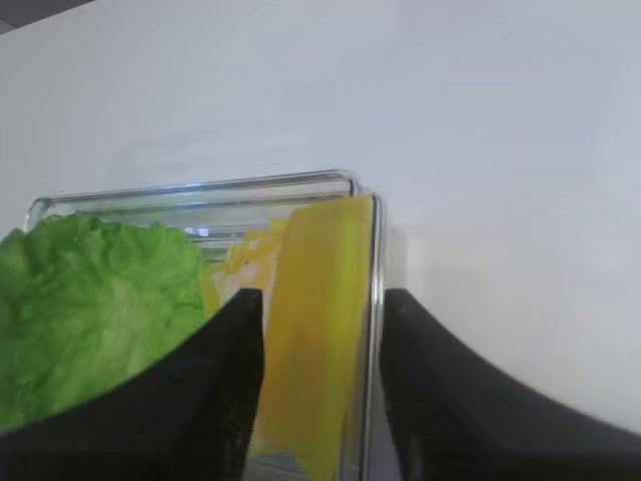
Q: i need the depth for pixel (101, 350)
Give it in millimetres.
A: 261 mm.
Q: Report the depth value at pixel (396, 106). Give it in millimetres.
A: 262 mm.
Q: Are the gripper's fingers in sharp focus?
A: No, they're dark and blurry.
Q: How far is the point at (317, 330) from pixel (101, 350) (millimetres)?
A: 149 mm.
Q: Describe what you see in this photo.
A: A clear container sits on a plain, pale surface, holding something ruffled and bright green on the left and flat yellow pieces on the right. Two dark gripper fingers reach in from the bottom edge, in front of the yellow pieces and the container's right side.
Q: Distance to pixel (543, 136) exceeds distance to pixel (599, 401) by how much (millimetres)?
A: 33 mm.
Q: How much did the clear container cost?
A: Can't tell from the photo.
